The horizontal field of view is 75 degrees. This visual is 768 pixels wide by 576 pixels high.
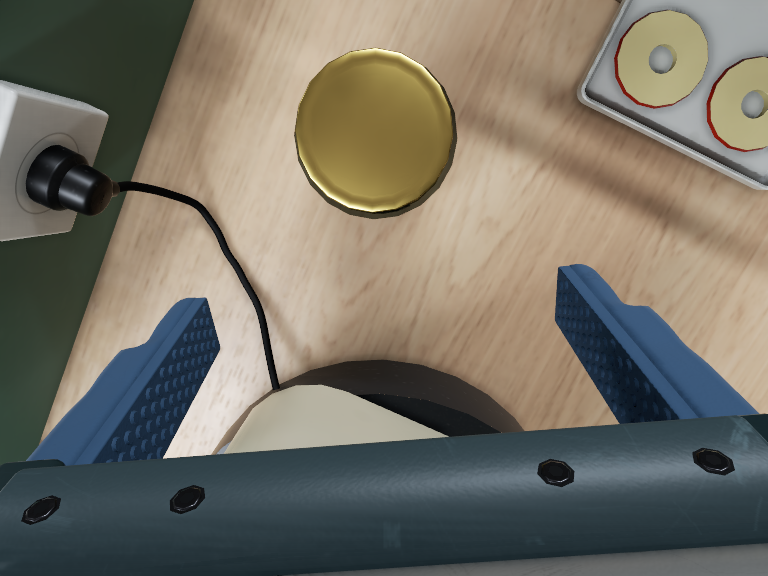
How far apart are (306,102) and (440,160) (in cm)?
7.6

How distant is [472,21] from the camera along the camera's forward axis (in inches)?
15.73

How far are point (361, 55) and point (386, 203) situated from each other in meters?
0.076

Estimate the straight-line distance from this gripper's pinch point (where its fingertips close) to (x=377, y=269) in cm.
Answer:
27.8

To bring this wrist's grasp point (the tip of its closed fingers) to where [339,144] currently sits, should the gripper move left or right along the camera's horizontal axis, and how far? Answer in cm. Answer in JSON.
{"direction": "left", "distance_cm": 2.3}

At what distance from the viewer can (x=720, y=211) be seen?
0.425 m

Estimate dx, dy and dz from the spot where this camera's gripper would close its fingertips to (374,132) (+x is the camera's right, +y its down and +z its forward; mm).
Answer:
(-5, -88, 101)

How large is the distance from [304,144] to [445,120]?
0.075 meters

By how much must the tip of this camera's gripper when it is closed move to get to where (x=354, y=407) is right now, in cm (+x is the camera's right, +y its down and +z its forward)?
(-2.0, 7.6, 18.5)

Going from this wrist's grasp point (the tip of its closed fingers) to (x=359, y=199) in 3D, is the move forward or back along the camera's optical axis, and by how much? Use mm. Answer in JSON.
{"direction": "forward", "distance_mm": 108}

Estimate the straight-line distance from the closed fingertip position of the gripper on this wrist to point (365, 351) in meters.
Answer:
0.297

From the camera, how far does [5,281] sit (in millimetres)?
329

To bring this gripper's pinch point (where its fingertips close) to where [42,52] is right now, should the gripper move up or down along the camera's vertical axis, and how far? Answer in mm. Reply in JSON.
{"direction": "up", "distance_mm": 135}

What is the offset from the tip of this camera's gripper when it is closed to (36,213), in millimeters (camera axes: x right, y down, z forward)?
(-204, -51, 133)

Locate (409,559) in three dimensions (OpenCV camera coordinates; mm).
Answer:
(3, 32, 59)

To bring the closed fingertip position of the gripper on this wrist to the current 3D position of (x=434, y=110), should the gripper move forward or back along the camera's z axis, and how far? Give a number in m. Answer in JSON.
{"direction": "forward", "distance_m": 0.099}

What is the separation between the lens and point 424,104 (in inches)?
10.31

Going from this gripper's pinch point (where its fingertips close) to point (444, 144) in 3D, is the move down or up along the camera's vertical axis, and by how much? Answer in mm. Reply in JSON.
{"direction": "up", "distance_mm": 82}

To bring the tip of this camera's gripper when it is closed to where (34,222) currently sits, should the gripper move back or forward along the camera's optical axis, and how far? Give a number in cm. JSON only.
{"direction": "forward", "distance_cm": 13.5}

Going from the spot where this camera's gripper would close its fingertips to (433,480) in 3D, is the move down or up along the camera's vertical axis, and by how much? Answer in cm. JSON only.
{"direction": "down", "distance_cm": 1.9}
